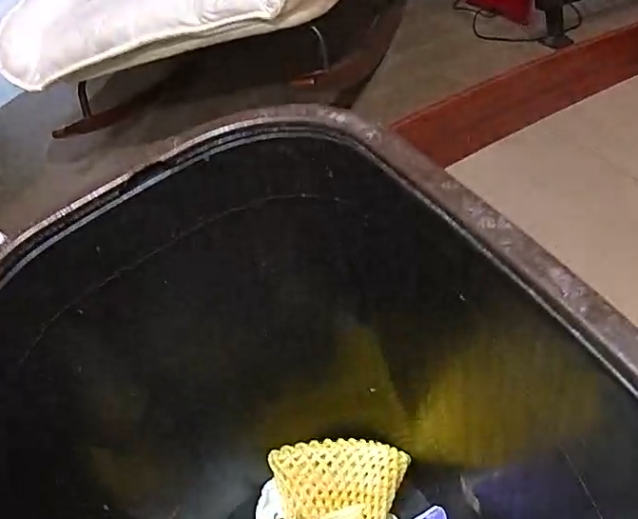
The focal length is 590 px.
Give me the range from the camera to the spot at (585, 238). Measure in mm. 957 millimetres
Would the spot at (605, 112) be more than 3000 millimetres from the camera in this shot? No
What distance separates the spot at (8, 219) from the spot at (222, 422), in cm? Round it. 119 centimetres
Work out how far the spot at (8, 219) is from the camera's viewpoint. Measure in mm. 1289 millimetres
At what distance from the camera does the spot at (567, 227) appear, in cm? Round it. 99 centimetres
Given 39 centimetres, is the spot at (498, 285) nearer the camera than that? Yes
